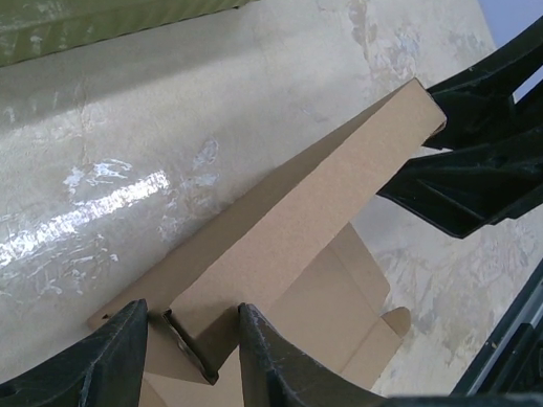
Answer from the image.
Identify whether the cardboard located at (274,231) is left or right of the gripper in the image.
1: right
2: left
1
How big is the sideways gap from the hand to the box located at (283,252), and which way?
1: left 1.4 inches
2: right 1.4 inches
2
how far away is the box located at (283,252) from the camera in this shot
1: 29.9 inches
2: 17.9 inches
3: 6.4 inches
4: 10.7 inches
3
If the end effector travels 0.5 inches straight along where it's pointed, does it stop short of the cardboard located at (274,231)?
1: Yes
2: No
1
